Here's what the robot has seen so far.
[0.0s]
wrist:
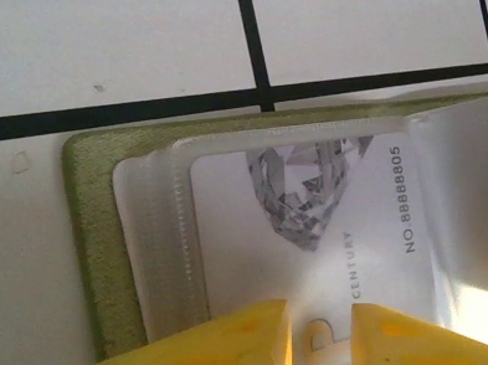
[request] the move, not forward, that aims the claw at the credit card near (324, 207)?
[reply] Right by 0.1 inches, up by 0.6 inches
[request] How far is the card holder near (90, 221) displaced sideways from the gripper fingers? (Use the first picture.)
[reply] Left by 1.6 inches
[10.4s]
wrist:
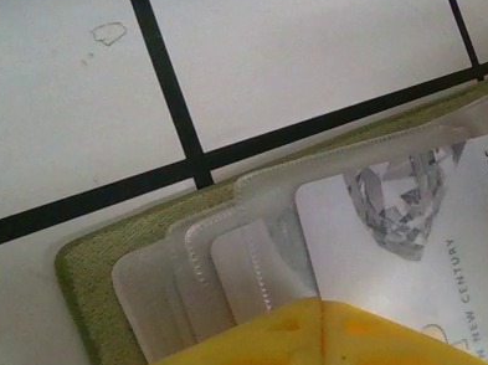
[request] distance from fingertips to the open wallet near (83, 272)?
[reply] 1.7 inches
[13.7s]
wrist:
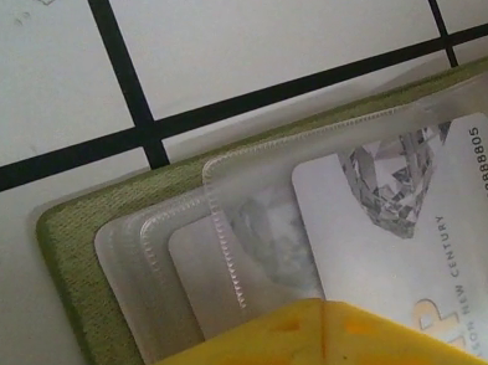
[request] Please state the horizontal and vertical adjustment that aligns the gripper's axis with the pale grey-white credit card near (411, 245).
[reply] Right by 0.8 inches, up by 0.2 inches
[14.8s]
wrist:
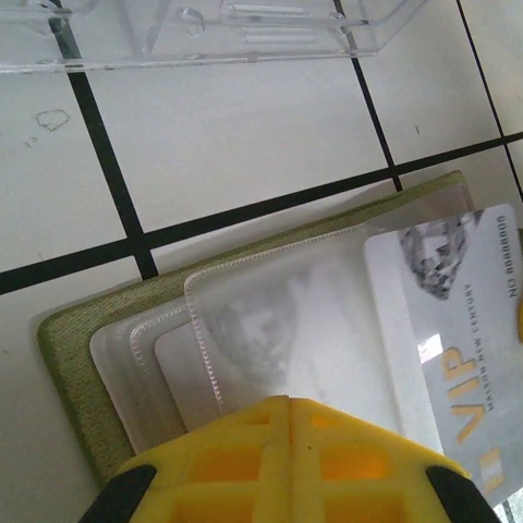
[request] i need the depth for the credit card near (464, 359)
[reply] 4.8 inches
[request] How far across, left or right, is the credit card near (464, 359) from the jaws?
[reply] Right by 2.0 inches
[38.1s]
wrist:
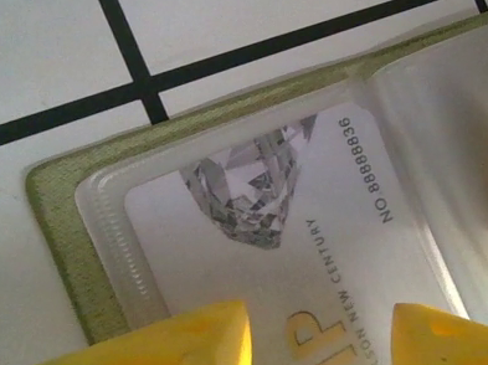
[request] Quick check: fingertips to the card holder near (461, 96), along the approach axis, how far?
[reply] 2.2 inches
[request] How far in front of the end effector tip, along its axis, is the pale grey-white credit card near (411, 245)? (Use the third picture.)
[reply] 0.7 inches
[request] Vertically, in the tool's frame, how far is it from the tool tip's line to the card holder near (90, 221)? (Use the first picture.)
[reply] Up by 0.8 inches
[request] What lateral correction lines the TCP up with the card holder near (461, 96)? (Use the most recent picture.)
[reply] Right by 1.6 inches
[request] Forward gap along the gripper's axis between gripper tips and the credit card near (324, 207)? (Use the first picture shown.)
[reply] 0.7 inches
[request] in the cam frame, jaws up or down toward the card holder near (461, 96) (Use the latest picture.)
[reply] Up
